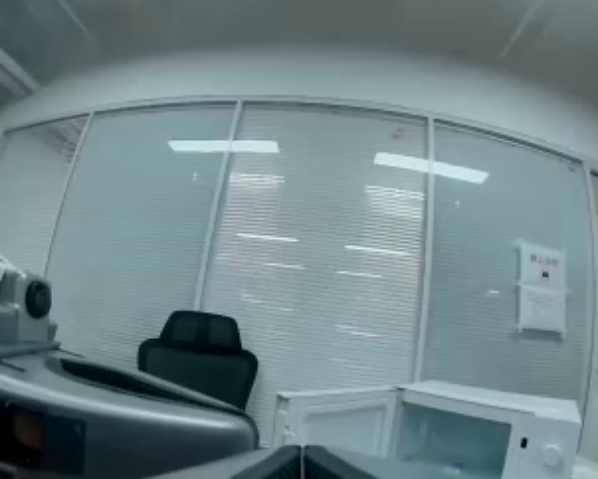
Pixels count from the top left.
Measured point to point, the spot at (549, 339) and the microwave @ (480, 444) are 0.96 m apart.
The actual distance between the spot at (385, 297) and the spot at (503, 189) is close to 0.93 m.
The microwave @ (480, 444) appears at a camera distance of 0.65 m.
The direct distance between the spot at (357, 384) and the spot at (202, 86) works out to 1.91 m.
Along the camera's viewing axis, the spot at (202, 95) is 1.75 m out.
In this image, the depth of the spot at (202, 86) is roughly 1.79 m.
